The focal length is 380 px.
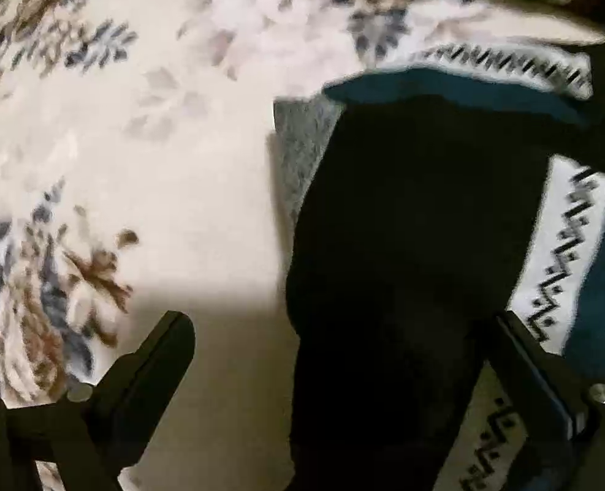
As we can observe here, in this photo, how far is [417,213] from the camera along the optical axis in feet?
0.452

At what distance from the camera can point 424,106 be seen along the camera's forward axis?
0.159 meters

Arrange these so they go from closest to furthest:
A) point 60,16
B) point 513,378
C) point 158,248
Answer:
point 513,378 < point 158,248 < point 60,16

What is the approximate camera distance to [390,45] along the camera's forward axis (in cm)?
20.4

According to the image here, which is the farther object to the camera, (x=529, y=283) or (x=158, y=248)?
(x=158, y=248)

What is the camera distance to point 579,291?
120 mm

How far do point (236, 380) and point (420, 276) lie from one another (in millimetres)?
103

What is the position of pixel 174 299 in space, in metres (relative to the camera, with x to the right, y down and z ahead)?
(-0.069, 0.030, 0.195)

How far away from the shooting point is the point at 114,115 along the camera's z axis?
24.6 cm

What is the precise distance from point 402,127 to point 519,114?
61 millimetres

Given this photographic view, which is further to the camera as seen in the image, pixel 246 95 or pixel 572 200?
pixel 246 95

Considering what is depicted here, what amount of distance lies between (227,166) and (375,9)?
5.70 inches

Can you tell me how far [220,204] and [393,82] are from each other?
4.39 inches

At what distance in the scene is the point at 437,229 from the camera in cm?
13.5

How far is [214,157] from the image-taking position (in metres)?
0.213

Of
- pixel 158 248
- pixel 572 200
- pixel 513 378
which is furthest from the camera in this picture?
pixel 158 248

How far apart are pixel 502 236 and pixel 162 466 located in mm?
202

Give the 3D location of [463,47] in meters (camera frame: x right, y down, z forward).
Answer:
(0.086, -0.107, 0.171)

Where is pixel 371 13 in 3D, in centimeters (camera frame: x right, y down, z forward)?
(4.4, -15.4, 21.5)

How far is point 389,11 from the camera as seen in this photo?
0.211 metres

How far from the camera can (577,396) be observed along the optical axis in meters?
0.064

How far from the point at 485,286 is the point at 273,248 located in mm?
103

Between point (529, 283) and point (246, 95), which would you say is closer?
point (529, 283)
